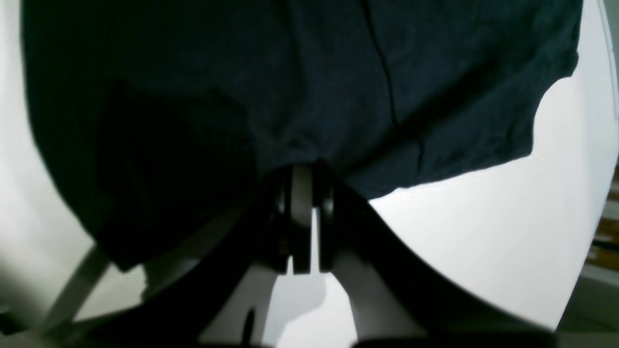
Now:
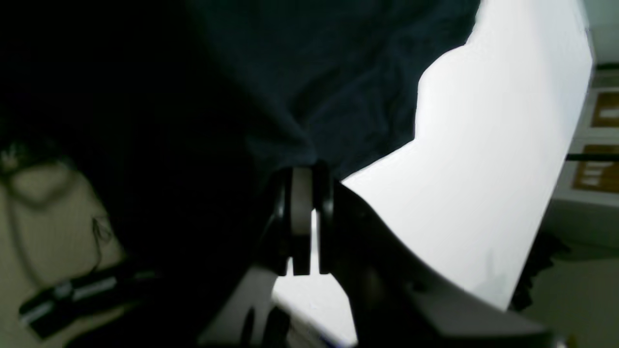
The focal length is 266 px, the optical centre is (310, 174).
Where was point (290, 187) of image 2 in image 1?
on the gripper
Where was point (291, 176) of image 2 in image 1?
on the gripper
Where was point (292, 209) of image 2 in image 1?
on the gripper
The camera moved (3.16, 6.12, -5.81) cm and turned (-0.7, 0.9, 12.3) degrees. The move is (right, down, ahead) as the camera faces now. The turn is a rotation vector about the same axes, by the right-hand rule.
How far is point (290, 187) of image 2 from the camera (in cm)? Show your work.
Match in image 1: it moves with the camera, so can't triangulate
Depth by eye ~ 9.7 cm
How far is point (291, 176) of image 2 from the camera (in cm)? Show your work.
Match in image 1: it moves with the camera, so can't triangulate
Depth by eye ~ 9.9 cm
